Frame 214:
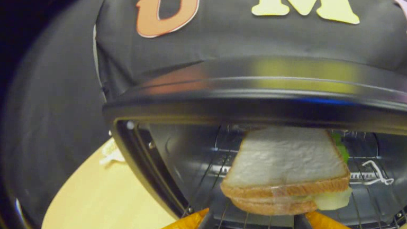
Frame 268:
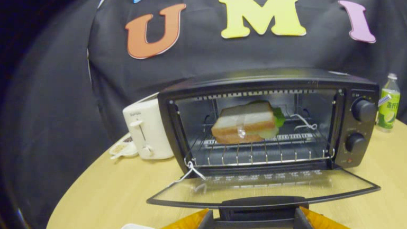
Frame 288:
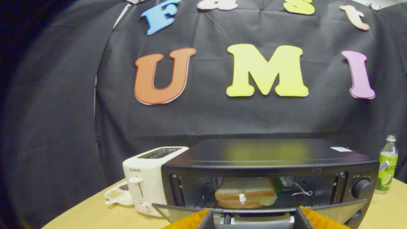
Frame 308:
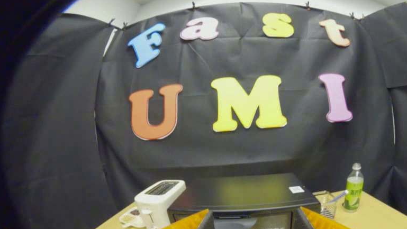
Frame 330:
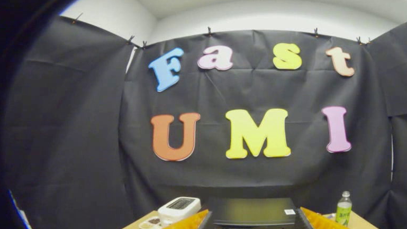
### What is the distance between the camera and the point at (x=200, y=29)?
Measured from the camera, the point at (x=200, y=29) is 51.3 in away.

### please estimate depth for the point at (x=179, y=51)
Relative to the camera, the point at (x=179, y=51) sits at a depth of 49.0 in.

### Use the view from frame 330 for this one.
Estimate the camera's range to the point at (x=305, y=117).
In camera coordinates, the point at (x=305, y=117) has a depth of 33.3 in.

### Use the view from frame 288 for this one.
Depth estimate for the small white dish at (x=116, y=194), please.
From where the picture was taken, the small white dish at (x=116, y=194) is about 17.4 in away.

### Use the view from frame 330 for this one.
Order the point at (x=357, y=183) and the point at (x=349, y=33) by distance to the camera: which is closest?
Of the point at (x=357, y=183) and the point at (x=349, y=33), the camera is closer to the point at (x=357, y=183).

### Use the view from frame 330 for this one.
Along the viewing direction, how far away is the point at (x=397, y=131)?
From the lens, the point at (x=397, y=131) is about 20.4 in away.

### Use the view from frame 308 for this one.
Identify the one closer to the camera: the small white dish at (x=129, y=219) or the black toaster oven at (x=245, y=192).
Looking at the small white dish at (x=129, y=219) and the black toaster oven at (x=245, y=192), the camera sits closer to the black toaster oven.

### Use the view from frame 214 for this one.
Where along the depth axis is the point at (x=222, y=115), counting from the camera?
Relative to the camera, the point at (x=222, y=115) sits at a depth of 2.7 in.

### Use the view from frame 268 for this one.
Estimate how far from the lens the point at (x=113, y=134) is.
The distance from the camera to the point at (x=113, y=134) is 34.5 in.

